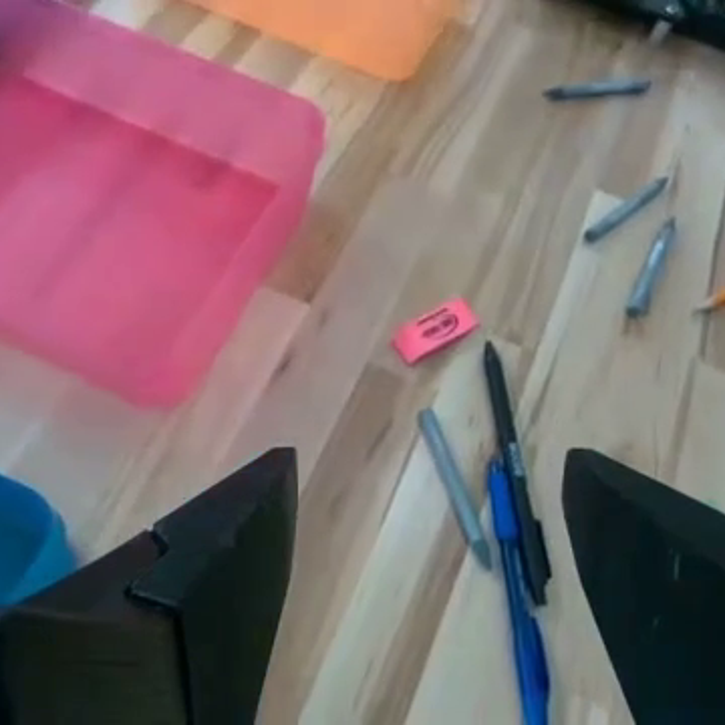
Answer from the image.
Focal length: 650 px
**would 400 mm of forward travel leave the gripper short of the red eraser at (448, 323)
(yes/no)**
no

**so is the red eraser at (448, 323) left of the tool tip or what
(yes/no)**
no

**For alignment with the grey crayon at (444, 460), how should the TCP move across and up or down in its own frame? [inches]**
right: 0.8 in, then down: 4.2 in

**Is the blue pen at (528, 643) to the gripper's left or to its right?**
right

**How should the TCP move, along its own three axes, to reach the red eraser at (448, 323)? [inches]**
right: 1.0 in, then down: 2.0 in, then forward: 10.7 in

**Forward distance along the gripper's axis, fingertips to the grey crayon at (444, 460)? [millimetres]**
210 mm

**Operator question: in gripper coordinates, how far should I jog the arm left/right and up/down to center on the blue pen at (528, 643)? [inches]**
right: 2.3 in, then down: 6.7 in

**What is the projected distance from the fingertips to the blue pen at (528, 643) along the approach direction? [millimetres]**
148 mm

